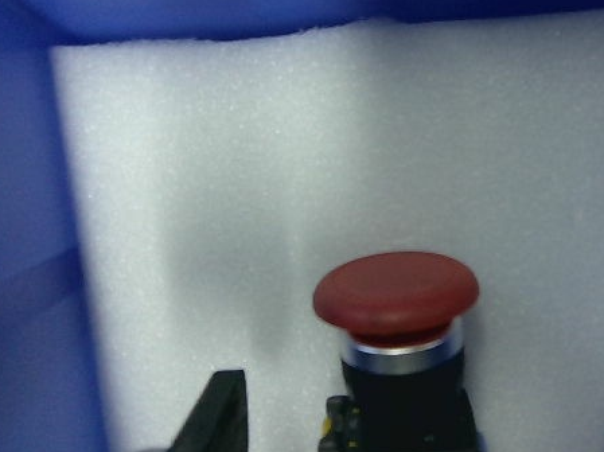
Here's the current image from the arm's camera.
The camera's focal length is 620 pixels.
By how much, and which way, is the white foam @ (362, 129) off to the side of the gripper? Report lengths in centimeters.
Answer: 2.1 cm left, roughly.
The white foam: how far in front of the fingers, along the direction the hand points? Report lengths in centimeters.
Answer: About 1.0 cm.
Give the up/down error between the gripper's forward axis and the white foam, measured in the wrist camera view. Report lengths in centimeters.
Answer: 6.4 cm up.
